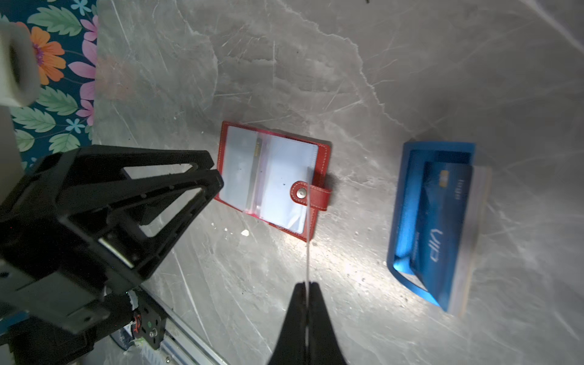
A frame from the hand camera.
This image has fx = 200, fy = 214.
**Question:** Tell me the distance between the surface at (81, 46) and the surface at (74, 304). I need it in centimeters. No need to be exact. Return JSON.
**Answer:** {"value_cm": 64}

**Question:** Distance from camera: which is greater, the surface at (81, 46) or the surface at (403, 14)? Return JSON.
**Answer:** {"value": "surface at (81, 46)"}

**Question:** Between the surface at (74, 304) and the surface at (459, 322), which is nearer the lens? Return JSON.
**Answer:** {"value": "surface at (74, 304)"}

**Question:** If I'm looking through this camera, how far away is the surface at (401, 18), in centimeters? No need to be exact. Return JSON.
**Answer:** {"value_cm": 18}

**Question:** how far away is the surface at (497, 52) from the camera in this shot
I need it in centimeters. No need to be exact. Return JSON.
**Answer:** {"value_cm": 15}

